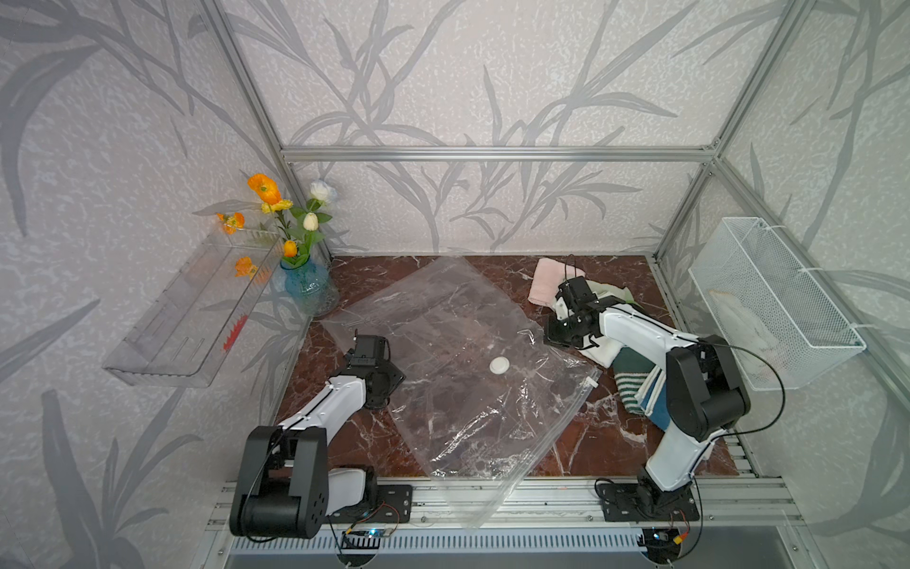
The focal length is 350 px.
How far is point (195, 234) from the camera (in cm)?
71.1
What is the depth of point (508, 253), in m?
1.261
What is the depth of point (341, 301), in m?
1.111
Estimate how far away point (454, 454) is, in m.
0.812
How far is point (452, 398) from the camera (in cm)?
90.8
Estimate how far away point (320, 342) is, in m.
1.016
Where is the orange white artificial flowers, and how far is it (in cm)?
(301, 224), 91.1 cm
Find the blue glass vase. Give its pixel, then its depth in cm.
(308, 285), 98.6 cm
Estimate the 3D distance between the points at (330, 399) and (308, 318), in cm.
65.6
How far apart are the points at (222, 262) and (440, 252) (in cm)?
66.0
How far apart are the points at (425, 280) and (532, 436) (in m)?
0.588
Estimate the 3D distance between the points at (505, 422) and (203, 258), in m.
0.761
